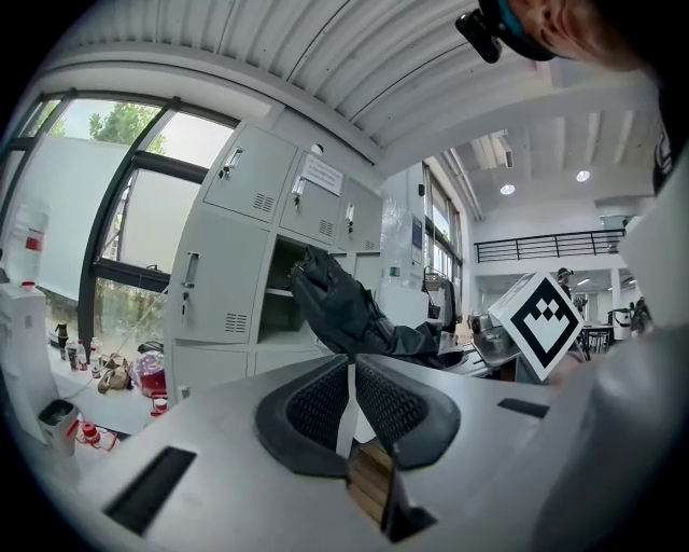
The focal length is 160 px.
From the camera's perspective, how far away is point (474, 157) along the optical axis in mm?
3431

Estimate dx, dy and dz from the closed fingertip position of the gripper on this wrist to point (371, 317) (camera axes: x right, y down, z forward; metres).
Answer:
(0.019, -0.009, 0.058)

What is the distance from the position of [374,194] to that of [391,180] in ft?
4.167

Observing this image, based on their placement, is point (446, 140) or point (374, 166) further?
point (374, 166)

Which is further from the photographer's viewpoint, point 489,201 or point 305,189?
point 489,201

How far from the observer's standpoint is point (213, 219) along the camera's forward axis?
43.6cm

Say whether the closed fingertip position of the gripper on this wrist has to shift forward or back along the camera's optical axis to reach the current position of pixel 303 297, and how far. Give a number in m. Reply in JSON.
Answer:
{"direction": "forward", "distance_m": 0.078}

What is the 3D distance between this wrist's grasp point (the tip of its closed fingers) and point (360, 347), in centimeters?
6.1

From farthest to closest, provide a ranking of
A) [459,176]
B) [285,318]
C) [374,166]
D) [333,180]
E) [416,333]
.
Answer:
1. [459,176]
2. [374,166]
3. [285,318]
4. [333,180]
5. [416,333]

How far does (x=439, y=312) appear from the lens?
2.130 meters

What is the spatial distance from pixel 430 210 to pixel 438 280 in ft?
6.332

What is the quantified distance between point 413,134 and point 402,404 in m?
2.053

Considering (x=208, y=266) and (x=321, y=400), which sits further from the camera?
(x=208, y=266)

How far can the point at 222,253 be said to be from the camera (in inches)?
17.95

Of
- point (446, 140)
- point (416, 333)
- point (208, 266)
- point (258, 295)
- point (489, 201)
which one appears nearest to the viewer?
point (416, 333)

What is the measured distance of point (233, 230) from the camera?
480mm

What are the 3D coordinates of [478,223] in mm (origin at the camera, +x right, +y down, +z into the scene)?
(5442, -2132, 5459)

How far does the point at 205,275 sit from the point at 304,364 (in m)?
0.533

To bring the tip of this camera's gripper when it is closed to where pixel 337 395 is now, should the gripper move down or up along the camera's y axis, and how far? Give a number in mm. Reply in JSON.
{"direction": "down", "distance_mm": 21}

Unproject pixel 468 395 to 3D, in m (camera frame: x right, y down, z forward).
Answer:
(0.052, 0.051, 0.050)

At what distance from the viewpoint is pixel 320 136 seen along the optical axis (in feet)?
4.122

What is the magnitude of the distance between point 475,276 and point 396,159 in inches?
232.45

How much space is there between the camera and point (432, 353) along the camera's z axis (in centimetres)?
15.5

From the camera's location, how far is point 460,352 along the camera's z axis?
0.155 meters

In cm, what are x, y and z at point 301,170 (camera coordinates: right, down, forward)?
(-20.2, -47.7, 65.4)

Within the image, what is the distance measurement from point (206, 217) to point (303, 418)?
2.044 feet

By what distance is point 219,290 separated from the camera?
0.446 metres
